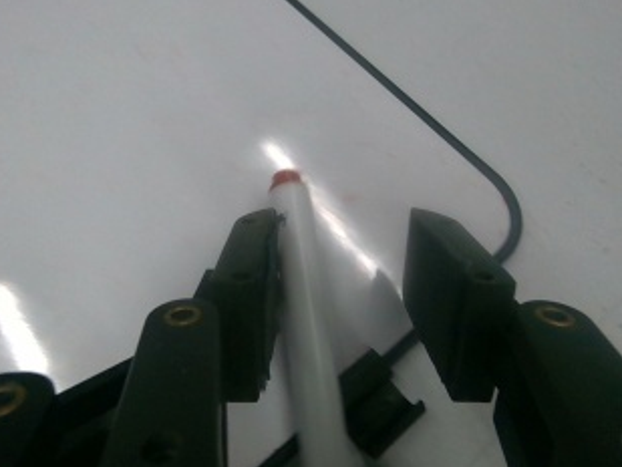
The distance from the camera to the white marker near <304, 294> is 10 centimeters.
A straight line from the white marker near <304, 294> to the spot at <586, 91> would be 14 centimeters long.
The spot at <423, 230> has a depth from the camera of 9 centimeters.
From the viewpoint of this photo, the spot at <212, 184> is 13 centimeters away.
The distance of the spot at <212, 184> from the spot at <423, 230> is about 7 centimeters.
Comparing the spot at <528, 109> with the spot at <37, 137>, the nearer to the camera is the spot at <37, 137>.
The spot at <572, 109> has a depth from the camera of 16 centimeters.
